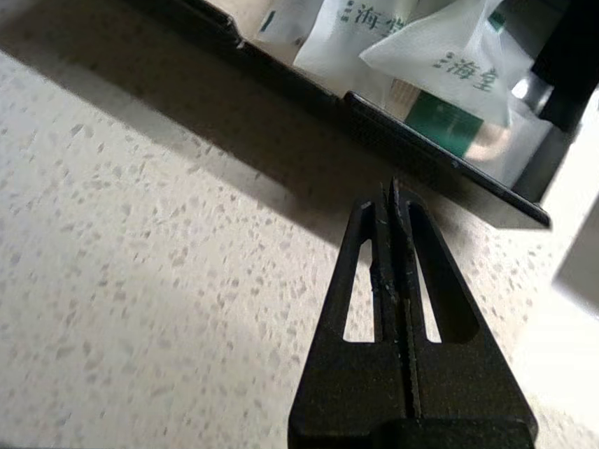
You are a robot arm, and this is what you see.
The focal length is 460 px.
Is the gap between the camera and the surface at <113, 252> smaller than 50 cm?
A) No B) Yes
B
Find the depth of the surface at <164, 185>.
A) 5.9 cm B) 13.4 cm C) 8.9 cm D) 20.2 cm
D
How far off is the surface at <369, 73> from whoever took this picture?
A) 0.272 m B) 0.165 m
B
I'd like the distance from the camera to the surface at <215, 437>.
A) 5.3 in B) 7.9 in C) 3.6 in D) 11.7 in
B
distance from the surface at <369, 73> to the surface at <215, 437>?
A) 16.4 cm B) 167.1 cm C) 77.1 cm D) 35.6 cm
A
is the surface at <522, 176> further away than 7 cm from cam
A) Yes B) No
A
